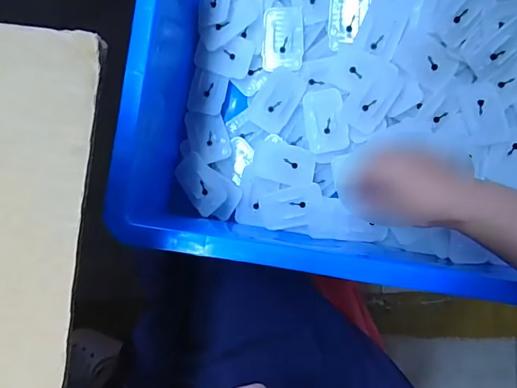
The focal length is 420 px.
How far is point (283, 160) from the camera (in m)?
0.472
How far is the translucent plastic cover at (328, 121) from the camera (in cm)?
47.2
